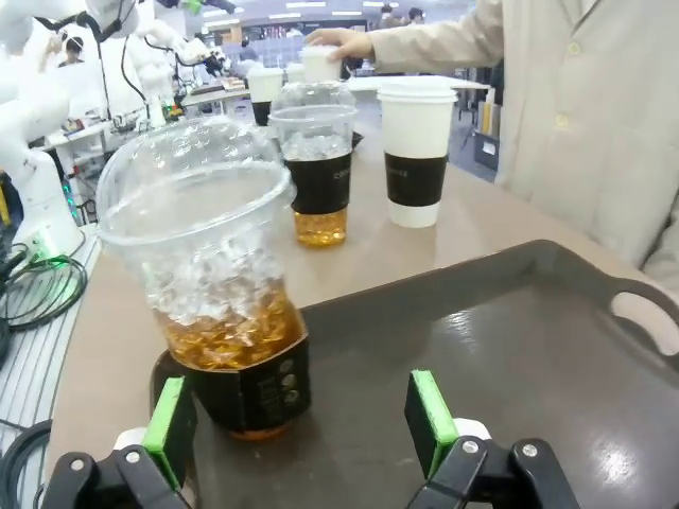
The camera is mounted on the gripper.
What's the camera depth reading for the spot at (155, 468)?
About 7.4 cm.
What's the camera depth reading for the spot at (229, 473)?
About 19.9 cm.
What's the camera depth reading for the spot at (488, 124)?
About 333.3 cm.
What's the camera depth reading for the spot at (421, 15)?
About 481.1 cm.
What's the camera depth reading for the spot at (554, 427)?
About 20.9 cm.
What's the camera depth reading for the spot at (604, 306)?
About 29.6 cm.
